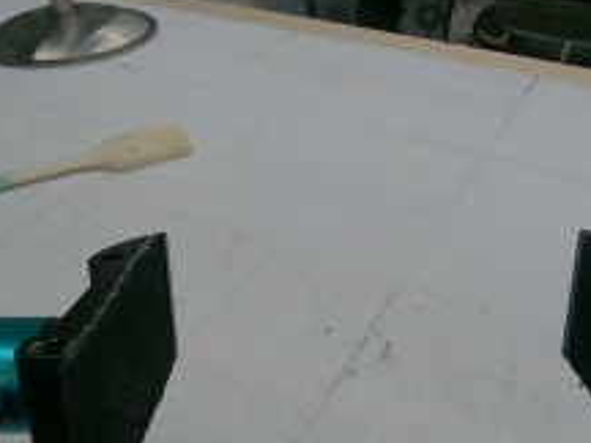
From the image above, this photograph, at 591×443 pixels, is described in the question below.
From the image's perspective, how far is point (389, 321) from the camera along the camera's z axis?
237 millimetres

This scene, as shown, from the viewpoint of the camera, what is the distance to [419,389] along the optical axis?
0.688 ft

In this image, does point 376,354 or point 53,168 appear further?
point 53,168

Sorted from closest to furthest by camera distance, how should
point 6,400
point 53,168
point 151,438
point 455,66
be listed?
point 6,400, point 151,438, point 53,168, point 455,66

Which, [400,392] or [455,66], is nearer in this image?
[400,392]

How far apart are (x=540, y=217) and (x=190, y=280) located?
173 mm

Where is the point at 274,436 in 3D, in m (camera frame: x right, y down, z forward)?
(-0.007, 0.072, 0.195)

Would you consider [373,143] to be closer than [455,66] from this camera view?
Yes

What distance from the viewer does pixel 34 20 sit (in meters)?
0.52

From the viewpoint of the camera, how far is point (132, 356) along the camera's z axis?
0.08 m

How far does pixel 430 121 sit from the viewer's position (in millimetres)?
378

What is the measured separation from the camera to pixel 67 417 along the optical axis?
0.215 feet

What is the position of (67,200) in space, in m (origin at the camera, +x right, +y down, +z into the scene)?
(-0.118, -0.010, 0.311)

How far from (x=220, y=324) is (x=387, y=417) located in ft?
0.25

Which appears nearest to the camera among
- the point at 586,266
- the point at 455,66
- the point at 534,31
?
the point at 586,266

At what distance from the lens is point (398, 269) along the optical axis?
263mm

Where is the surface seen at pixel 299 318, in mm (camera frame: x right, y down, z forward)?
(2, 39, 240)

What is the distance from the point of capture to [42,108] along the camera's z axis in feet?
1.32

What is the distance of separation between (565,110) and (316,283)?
237 mm

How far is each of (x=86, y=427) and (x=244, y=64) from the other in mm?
416

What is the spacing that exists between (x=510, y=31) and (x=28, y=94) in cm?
95.3

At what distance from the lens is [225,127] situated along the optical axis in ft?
1.23

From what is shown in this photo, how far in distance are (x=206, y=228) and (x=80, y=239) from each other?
60 millimetres
